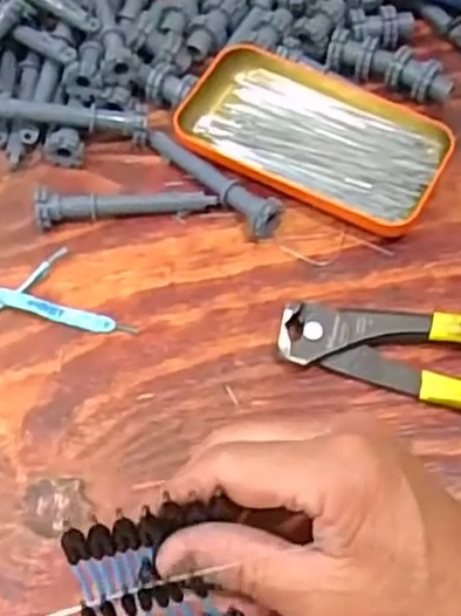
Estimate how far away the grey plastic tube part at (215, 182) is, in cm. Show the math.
Edges: (145, 140), (278, 219)
True span ~ 8.3 cm
Span in the image = sqrt((278 - 145)**2 + (219 - 140)**2) = 155 px
Focal length ~ 790 px
Distance from the camera = focal length * true span / span in the image = 790 * 8.3 / 155 = 42.3 cm
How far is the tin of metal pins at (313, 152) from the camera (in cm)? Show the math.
Edges: (195, 83), (434, 189)
True span ~ 14.6 cm
Span in the image = sqrt((434 - 195)**2 + (189 - 83)**2) = 261 px
Distance from the camera = focal length * true span / span in the image = 790 * 14.6 / 261 = 44.2 cm
